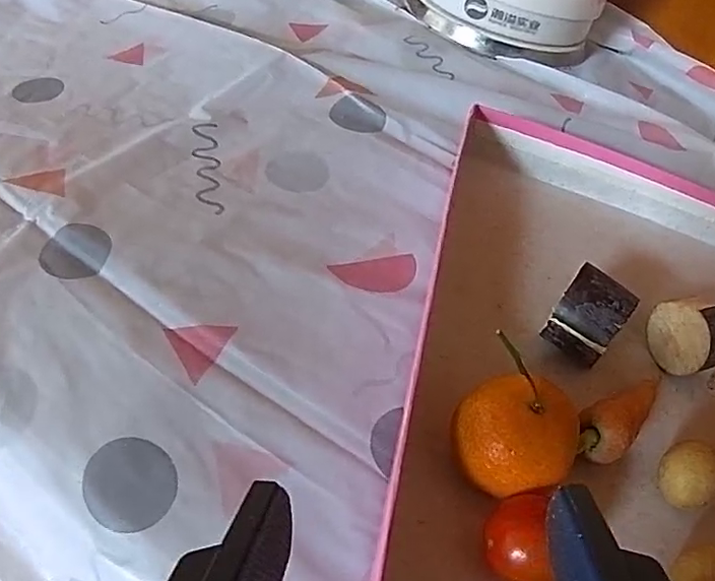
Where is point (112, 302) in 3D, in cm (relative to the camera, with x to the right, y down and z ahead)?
(-9.0, 0.3, 21.7)

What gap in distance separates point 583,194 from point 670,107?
20.3cm

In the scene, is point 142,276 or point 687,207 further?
point 687,207

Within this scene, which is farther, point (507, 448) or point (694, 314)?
point (694, 314)

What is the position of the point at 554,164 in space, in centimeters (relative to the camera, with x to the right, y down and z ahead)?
(10.2, -6.8, 31.4)

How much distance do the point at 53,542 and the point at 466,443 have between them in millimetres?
133

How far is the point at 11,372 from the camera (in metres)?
0.192

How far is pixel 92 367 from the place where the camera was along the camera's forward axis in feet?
0.648

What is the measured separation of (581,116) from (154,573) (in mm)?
350

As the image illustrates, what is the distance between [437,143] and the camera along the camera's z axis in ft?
1.063

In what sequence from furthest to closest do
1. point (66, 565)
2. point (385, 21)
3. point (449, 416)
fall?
point (385, 21) → point (449, 416) → point (66, 565)

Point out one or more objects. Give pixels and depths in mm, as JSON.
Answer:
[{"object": "carrot", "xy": [619, 417], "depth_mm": 194}, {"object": "tomato", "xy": [517, 541], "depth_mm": 159}]

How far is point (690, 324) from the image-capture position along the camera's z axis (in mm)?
226

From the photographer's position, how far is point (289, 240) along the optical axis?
258 mm

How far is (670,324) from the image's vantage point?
0.234 m

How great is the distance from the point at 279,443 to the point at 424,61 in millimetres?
285

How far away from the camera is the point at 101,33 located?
0.358 m

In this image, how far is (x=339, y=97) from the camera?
1.101 ft
